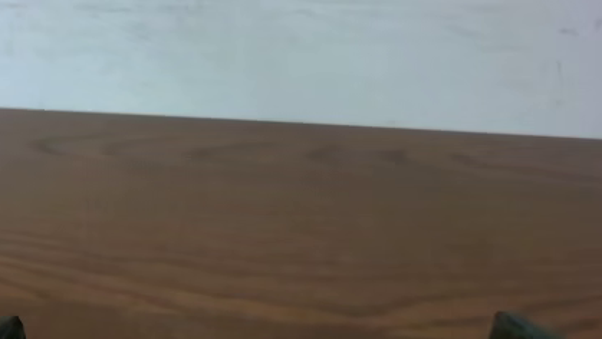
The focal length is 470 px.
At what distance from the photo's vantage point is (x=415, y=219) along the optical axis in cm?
43.5

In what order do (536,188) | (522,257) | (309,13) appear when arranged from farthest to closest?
(309,13), (536,188), (522,257)

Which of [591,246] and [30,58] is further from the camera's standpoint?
[30,58]

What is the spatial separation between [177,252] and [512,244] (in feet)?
0.92

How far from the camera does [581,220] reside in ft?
1.47

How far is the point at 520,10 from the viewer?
1.784 feet

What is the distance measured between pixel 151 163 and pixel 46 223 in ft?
0.44

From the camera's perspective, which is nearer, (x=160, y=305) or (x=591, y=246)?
(x=160, y=305)

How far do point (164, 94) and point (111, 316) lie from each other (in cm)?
36.8

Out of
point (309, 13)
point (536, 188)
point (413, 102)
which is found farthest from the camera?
point (413, 102)

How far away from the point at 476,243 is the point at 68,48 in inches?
21.05

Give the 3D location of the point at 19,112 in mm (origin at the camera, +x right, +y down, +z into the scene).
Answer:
(-386, -78, 603)

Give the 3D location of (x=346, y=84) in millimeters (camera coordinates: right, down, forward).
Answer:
(55, -106, 591)

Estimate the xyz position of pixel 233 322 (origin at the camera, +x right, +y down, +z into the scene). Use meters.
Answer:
(-0.046, 0.104, 0.311)

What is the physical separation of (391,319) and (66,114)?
1.650 ft

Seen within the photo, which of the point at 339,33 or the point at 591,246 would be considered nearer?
the point at 591,246

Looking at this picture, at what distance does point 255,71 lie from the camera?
1.931 ft

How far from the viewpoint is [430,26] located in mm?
555

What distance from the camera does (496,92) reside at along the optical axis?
23.17 inches

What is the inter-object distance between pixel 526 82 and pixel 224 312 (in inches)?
18.03

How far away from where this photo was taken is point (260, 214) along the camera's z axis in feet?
1.40

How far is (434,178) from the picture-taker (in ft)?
1.65

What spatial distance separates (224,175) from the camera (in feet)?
1.58
